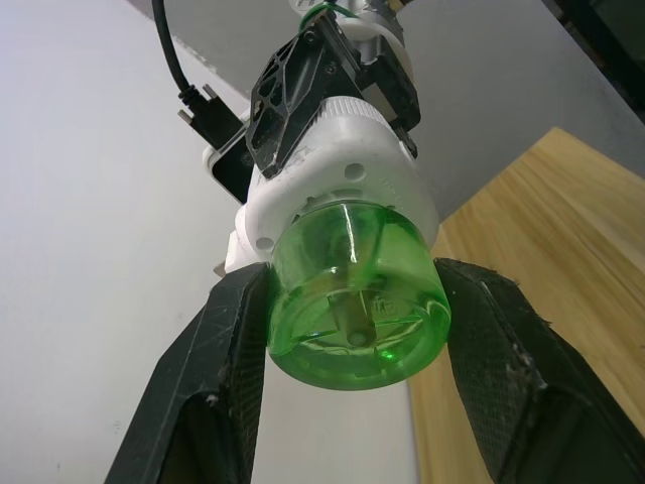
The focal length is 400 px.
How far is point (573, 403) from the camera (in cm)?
5.8
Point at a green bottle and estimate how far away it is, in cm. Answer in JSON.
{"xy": [361, 312], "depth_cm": 8.5}
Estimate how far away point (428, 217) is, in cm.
11.1
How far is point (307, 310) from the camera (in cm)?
8.3
